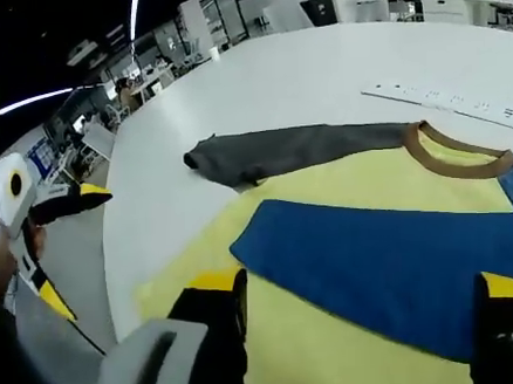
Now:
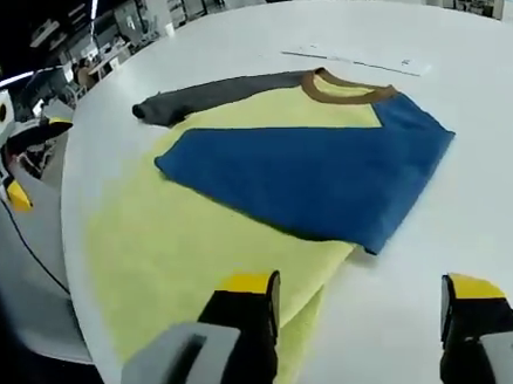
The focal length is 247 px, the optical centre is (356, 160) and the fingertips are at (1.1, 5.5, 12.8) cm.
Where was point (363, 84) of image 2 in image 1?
[480, 148]
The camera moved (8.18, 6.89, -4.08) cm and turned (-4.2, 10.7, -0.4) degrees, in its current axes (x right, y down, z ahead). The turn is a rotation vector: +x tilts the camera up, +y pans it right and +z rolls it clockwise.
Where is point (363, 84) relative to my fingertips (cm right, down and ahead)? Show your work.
In image 1: (480, 148)
Lens distortion: too large to triangulate
Depth by eye: about 32.8 cm
Right of the camera: about 1.0 cm
Down from the camera: about -10.4 cm
Offset = (right, down, depth) - fingertips = (1.0, -10.4, 32.8) - (1.1, 5.5, 12.8) = (-0.1, -15.9, 20.0) cm
Between the fingers? no
